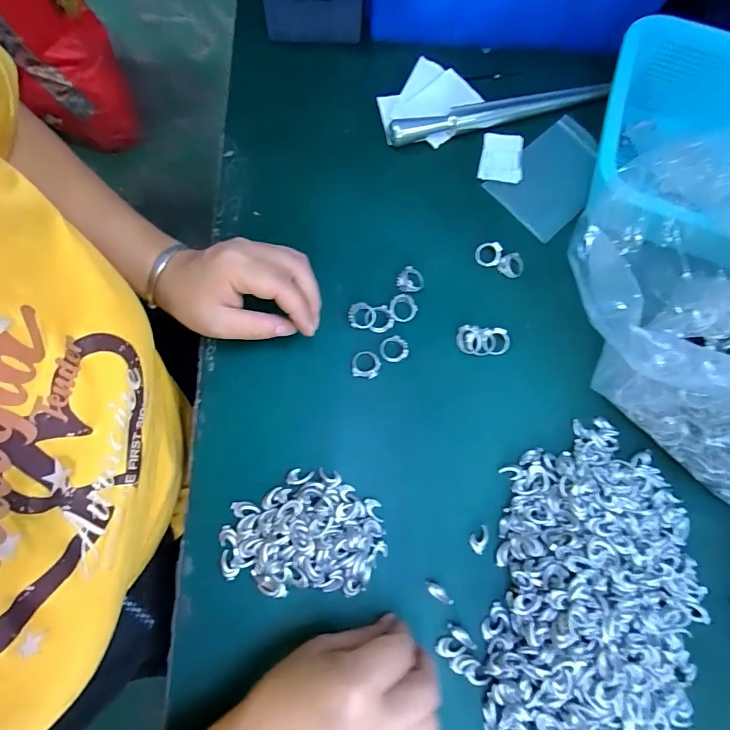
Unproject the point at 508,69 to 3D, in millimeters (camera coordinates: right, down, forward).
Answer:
(143, -295, 426)

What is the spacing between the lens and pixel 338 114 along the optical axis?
408mm

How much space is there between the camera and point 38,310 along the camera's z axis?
0.181 m

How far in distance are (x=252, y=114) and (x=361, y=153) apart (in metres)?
0.105

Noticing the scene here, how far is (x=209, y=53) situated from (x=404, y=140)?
4.692 feet

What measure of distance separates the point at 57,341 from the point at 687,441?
1.315ft

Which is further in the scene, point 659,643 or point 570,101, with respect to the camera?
point 570,101

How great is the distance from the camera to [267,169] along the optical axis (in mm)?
392

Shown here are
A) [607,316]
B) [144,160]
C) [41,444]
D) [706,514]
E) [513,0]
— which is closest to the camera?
[41,444]

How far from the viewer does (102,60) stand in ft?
3.776

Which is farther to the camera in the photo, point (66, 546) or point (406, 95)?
point (406, 95)

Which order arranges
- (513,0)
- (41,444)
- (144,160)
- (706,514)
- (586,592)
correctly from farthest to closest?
(144,160) → (513,0) → (706,514) → (586,592) → (41,444)

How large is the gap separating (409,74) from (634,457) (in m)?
0.397

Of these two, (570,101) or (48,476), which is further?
(570,101)

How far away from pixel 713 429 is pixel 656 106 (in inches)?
11.52

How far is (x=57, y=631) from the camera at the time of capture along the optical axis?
193mm

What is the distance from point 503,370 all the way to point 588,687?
0.736 ft

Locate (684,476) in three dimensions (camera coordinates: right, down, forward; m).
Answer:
(0.260, 0.091, 0.347)

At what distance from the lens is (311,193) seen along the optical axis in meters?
0.392

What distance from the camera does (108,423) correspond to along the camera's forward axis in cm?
21.7

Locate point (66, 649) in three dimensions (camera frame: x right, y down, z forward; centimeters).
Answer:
(-13.7, 13.1, 19.6)

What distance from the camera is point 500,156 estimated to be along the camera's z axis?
40.2 centimetres

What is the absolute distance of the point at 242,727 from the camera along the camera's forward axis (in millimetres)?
237
